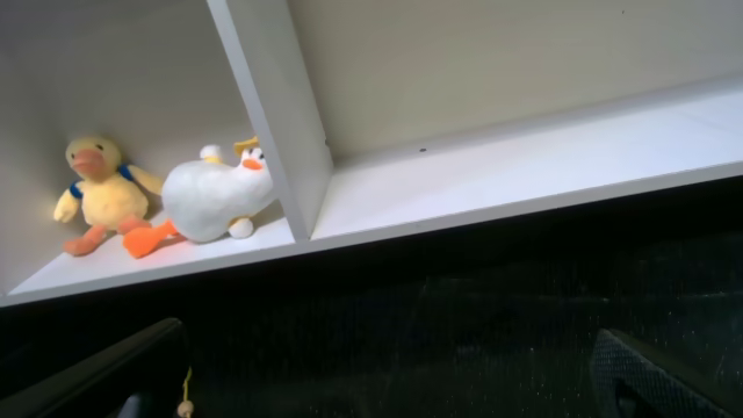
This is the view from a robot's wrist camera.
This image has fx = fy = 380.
[request] fingertips to the white plush duck located at [217, 193] under 6 inches?
(A) No (B) Yes
[reply] A
[request] I'd like the distance from the camera to the yellow plush duck located at [112, 197].
(A) 16.6 inches (B) 9.0 inches (C) 30.6 inches (D) 56.5 inches
[reply] A
[request] How far must I translate sideways so my jaws align with the yellow plush duck located at [112, 197]?
(A) right 11.5 inches (B) left 11.5 inches
[reply] B
